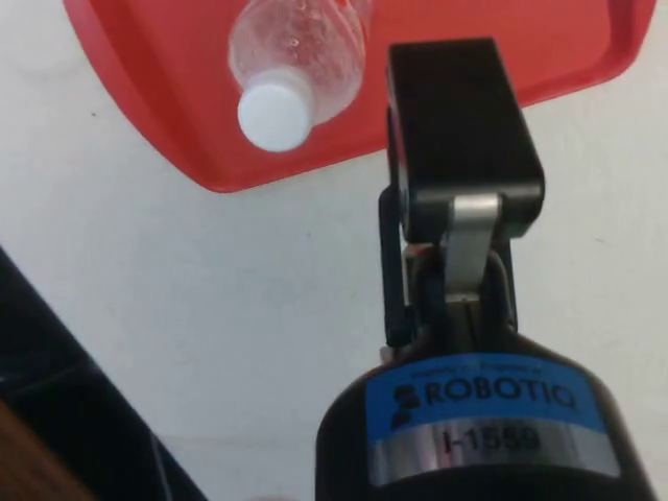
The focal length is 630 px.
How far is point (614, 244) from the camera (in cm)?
55.9
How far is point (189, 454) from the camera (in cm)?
79.6
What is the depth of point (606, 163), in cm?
51.2
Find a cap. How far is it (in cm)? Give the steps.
Pixel: (273, 116)
Edge pixels: (275, 68), (275, 151)
Span in the image = 151 - 68 = 83 px
Real span: about 3.4 cm
Depth = focal length * real span / span in the image = 630 * 3.4 / 83 = 25.8 cm
